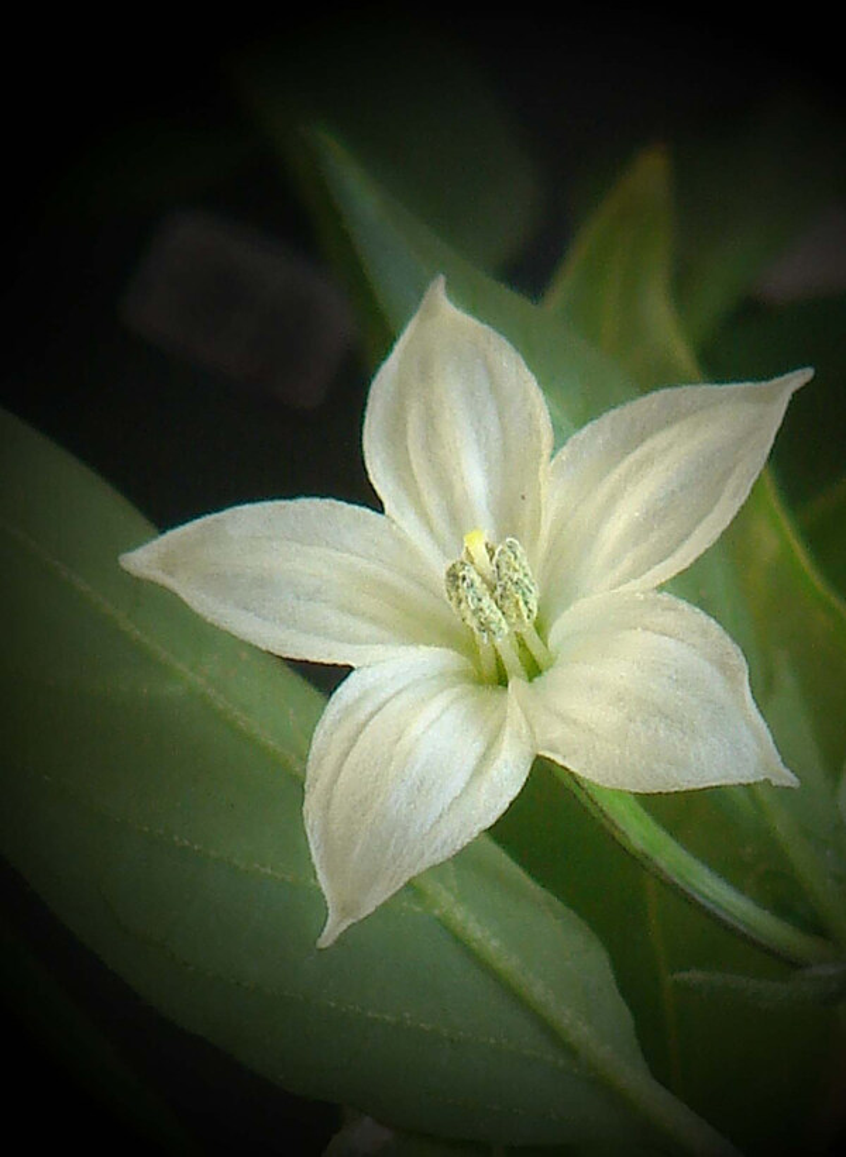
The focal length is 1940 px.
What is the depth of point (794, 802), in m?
0.077
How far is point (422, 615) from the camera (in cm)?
7.5
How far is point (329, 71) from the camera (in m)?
0.092
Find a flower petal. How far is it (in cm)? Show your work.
Position in the image: (303, 581)
Opposite edges: (123, 555), (450, 609)
Size in pixels = sqrt((450 - 123)^2 + (609 - 555)^2) = 331 px
True size ≈ 1.3 cm
Depth = focal length * true size / size in pixels = 1940 * 1.3 / 331 = 7.6 cm
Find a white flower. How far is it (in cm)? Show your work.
Position in the image: (494, 601)
Opposite edges: (313, 741), (810, 375)
Size in pixels = sqrt((810 - 313)^2 + (741 - 375)^2) = 617 px
True size ≈ 2.3 cm
Depth = focal length * true size / size in pixels = 1940 * 2.3 / 617 = 7.2 cm
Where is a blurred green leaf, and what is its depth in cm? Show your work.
Position in the image: (426, 255)
Opposite edges: (310, 140), (612, 405)
Size in pixels = sqrt((612 - 310)^2 + (405 - 140)^2) = 402 px
True size ≈ 1.7 cm
Depth = focal length * true size / size in pixels = 1940 * 1.7 / 402 = 8.2 cm
